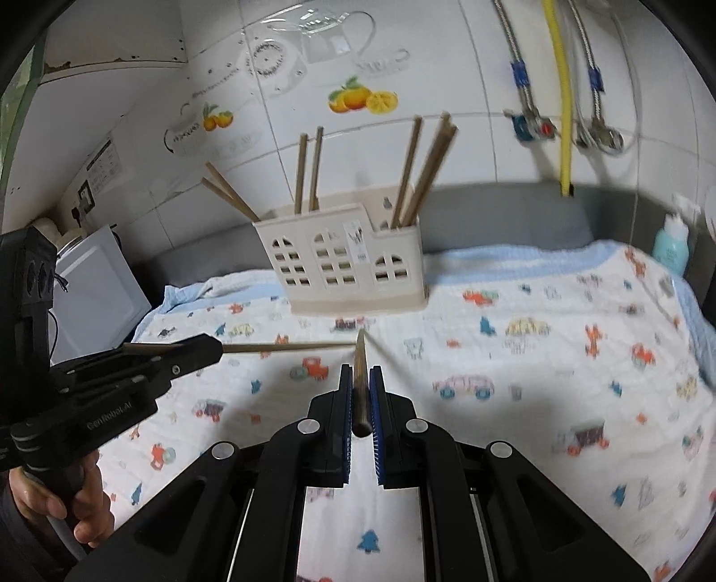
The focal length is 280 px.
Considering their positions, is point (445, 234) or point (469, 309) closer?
point (469, 309)

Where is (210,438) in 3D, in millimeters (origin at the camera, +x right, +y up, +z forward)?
(-156, -143, 240)

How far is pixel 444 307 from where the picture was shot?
12.96 inches

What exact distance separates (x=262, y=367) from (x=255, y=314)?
0.412 ft

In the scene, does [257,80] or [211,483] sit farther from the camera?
[257,80]

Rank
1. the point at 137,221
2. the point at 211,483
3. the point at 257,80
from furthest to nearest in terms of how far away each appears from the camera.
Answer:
the point at 137,221, the point at 257,80, the point at 211,483

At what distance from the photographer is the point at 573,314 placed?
25.3 cm

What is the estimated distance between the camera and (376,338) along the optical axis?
0.312 m

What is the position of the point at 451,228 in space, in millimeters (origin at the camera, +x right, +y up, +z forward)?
(146, 118, 396)

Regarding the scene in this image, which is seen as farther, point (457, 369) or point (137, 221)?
point (137, 221)

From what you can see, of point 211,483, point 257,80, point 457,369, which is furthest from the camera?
point 257,80

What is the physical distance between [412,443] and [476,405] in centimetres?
17.0

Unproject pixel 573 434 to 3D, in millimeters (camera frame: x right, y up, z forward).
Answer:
(178, -107, 156)

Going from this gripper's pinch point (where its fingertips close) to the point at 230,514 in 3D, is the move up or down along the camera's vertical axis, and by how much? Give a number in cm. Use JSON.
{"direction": "down", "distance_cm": 1.8}

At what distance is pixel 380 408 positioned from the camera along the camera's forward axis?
0.090 meters

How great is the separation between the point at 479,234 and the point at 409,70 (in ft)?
0.906

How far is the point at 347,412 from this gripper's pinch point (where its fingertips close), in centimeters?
4.2

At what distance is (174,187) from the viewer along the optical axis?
1.424ft

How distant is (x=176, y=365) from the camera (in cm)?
13.1

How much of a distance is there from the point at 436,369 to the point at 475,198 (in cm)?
26.2

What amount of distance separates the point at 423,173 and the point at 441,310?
0.556ft

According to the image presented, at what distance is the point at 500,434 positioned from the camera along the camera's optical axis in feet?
0.603

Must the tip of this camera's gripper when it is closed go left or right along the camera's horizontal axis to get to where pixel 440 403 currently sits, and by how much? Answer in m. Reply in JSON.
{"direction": "right", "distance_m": 0.073}

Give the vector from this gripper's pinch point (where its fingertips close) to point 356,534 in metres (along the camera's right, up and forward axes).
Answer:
(-0.001, -0.129, 0.018)

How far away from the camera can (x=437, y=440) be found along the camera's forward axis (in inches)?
2.84

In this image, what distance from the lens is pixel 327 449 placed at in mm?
73

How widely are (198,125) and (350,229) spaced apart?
0.374 meters
